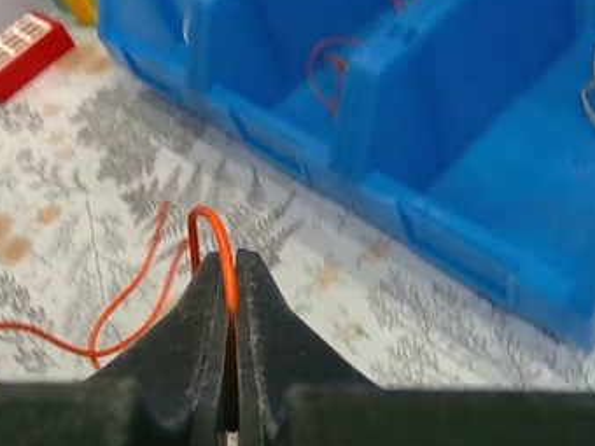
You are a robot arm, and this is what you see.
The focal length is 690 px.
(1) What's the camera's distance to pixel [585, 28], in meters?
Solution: Somewhere near 0.485 m.
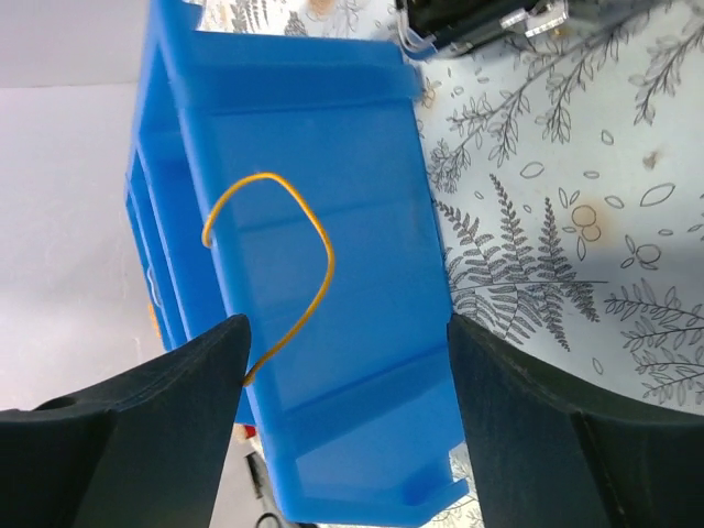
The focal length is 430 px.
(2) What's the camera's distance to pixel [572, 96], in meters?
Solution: Somewhere near 0.146 m.
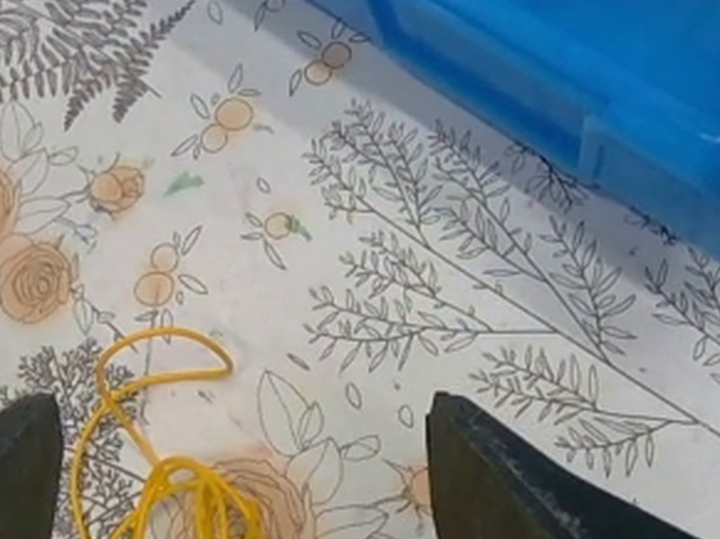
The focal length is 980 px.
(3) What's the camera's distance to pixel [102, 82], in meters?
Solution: Somewhere near 0.322 m.
